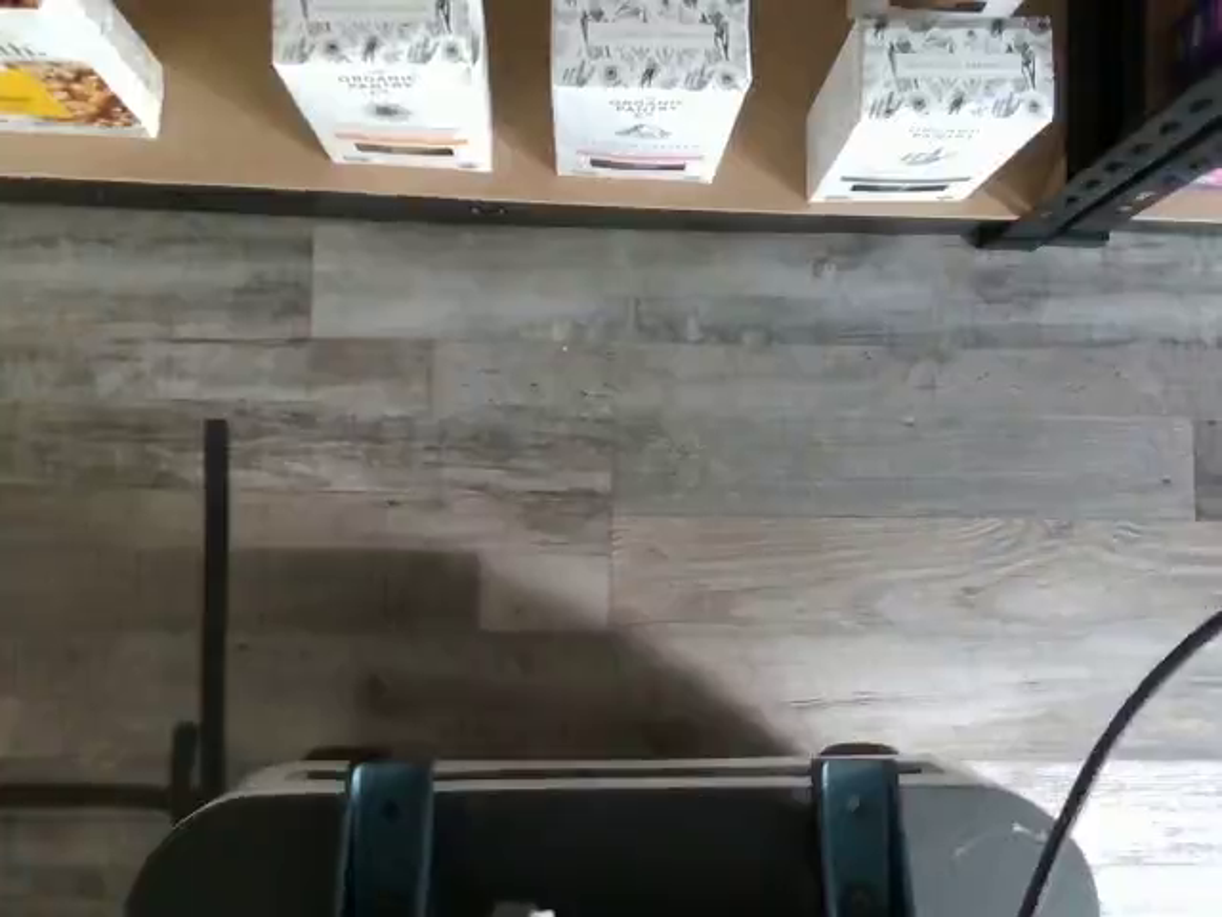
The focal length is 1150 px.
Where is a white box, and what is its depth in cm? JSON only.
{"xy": [652, 75], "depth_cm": 70.5}
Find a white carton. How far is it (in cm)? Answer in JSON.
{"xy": [927, 104], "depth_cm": 70.7}
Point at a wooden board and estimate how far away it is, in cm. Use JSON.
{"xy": [235, 132], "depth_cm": 87.3}
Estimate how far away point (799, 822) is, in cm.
59.9
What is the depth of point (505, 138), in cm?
88.3
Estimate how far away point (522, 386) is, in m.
0.942
